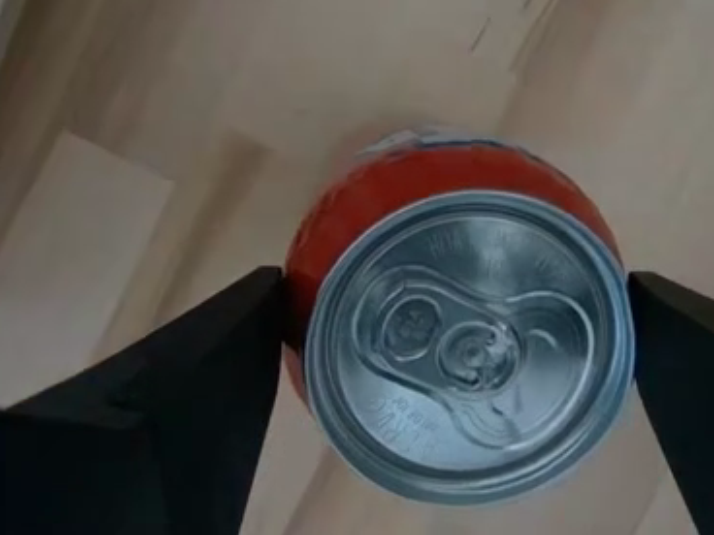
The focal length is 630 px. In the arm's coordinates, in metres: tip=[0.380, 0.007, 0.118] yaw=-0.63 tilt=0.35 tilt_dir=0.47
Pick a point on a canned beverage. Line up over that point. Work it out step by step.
Canned beverage: pixel (454, 270)
Spot straight below the gripper: (471, 305)
Gap right in the picture ≈ -0.006 m
Gap up in the picture ≈ 0.008 m
Picture right, in the arm's axes = (cos(yaw), sin(yaw)) = (cos(-0.63), sin(-0.63)) = (0.808, -0.589)
Picture up, in the arm's axes = (-sin(yaw), cos(yaw)) = (0.589, 0.808)
Move = gap right × picture right + gap up × picture up = -0.006 × (0.808, -0.589) + 0.008 × (0.589, 0.808) = (0.000, 0.010) m
Goal = tip + move = (0.380, 0.007) + (0.000, 0.010) = (0.380, 0.017) m
Length of the move = √(0.000² + 0.010²) = 0.010 m
Lined up already (within 0.02 m)? 0.010 < 0.02, so yes
